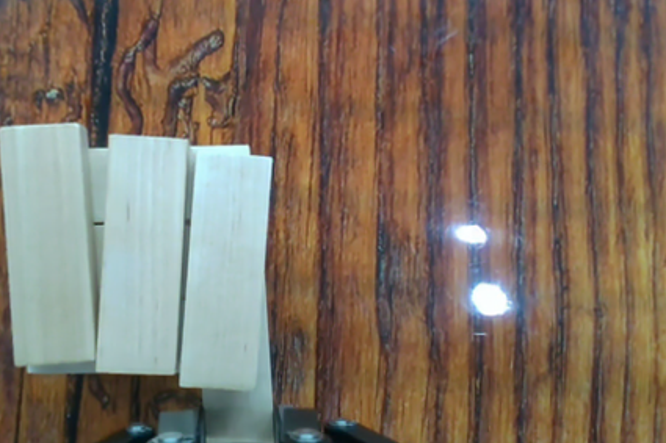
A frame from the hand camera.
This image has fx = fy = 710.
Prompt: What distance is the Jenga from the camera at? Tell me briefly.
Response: From the lens, the Jenga is about 0.224 metres away.

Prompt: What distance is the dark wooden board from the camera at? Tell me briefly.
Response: From the lens, the dark wooden board is about 0.322 metres away.

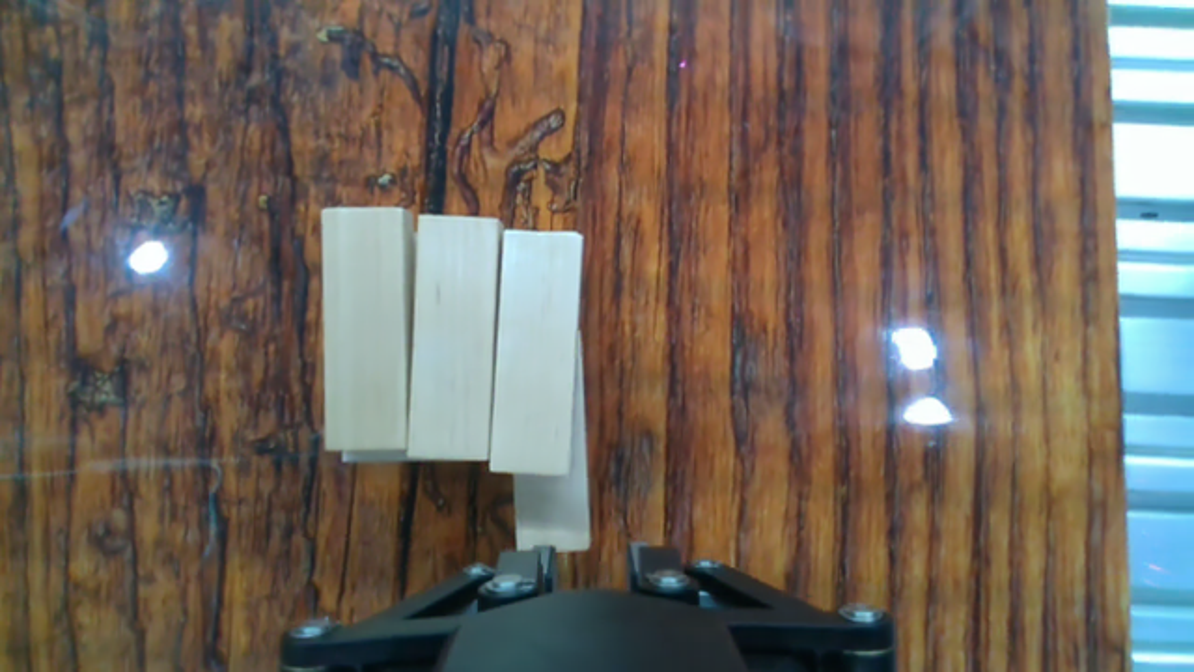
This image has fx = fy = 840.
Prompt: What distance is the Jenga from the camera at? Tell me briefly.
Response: From the lens, the Jenga is about 0.258 metres away.

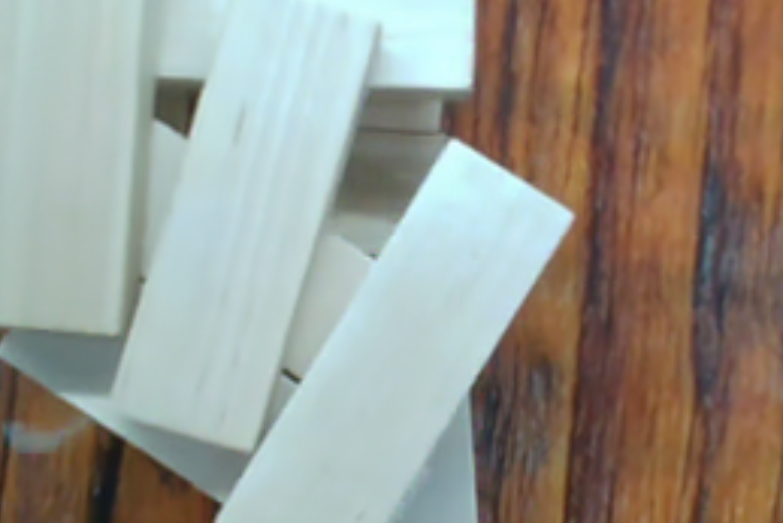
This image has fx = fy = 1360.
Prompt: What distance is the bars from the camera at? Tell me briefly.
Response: From the lens, the bars is about 0.227 metres away.

